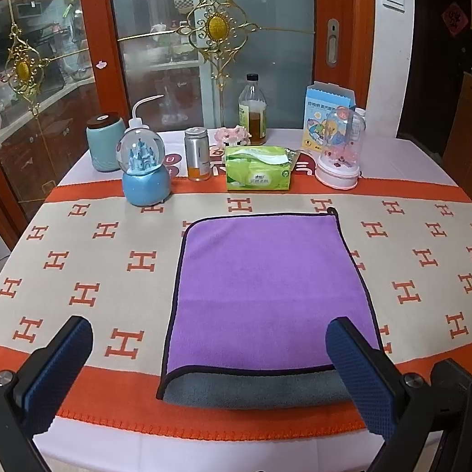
> Turn the picture a quarter turn counterclockwise: would the green tissue pack at pixel (252, 166) be below or above the blue snow globe at pixel (140, 150)?
above
> If the blue snow globe at pixel (140, 150) stays put and the green tissue pack at pixel (252, 166) is nudged so they separate, which way is the green tissue pack at pixel (252, 166) nudged, right or left, as the camera sees it?
right
